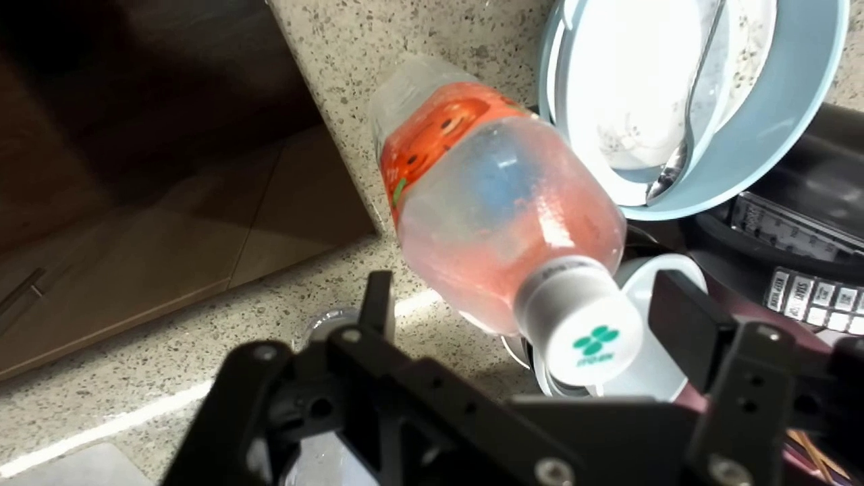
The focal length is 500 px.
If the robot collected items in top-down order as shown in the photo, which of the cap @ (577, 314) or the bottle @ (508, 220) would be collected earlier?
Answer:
The bottle.
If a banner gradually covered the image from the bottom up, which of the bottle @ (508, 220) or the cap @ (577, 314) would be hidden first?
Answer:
The cap.
